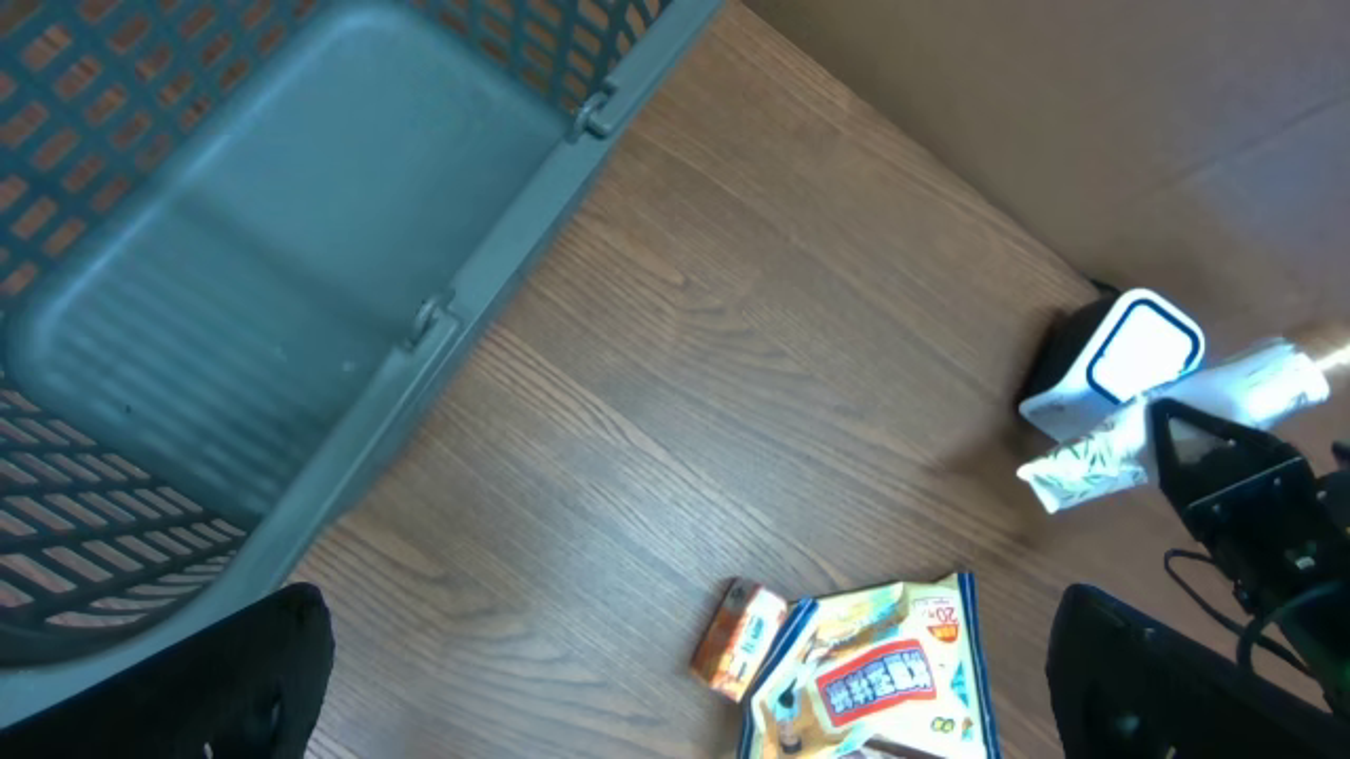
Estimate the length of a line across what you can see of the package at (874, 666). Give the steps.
Real span ~ 16.6 cm
Edge pixels: (764, 666), (984, 666)
Span in pixels = 984 - 764 = 220 px
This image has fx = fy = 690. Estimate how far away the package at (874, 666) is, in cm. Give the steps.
Distance from the camera = focal length * real span / span in pixels = 690 * 16.6 / 220 = 52.1 cm
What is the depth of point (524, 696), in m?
0.470
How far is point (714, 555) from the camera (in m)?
0.520
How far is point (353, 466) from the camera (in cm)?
21.4
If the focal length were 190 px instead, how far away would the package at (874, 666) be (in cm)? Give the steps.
Distance from the camera = focal length * real span / span in pixels = 190 * 16.6 / 220 = 14.3 cm
